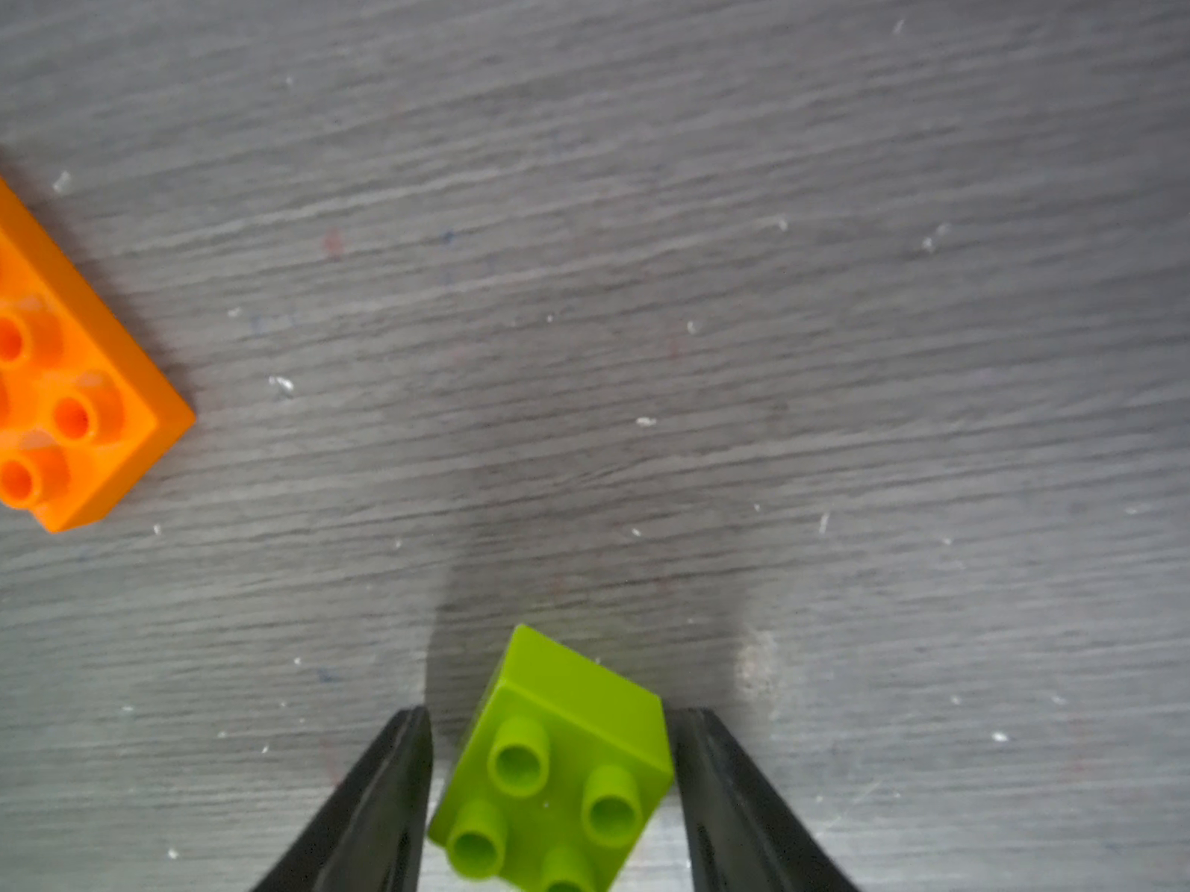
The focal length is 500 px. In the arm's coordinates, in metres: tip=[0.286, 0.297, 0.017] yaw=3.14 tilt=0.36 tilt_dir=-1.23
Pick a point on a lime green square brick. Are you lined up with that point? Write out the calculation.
Lime green square brick: pixel (555, 772)
Going straight down, the gripper lands at: (572, 732)
Gap right in the image ≈ -0.001 m
Gap up in the image ≈ 0.002 m
Image right, in the arm's axes = (cos(yaw), sin(yaw)) = (cos(3.14), sin(3.14)) = (-1.000, 0.002)
Image up, in the arm's axes = (-sin(yaw), cos(yaw)) = (-0.002, -1.000)
Move = gap right × image right + gap up × image up = -0.001 × (-1.000, 0.002) + 0.002 × (-0.002, -1.000) = (0.001, -0.002) m
Goal = tip + move = (0.286, 0.297) + (0.001, -0.002) = (0.287, 0.295) m
Distance to move = √(0.001² + (-0.002)²) = 0.002 m
Lined up (within 0.02 m)? 0.002 < 0.02, so yes
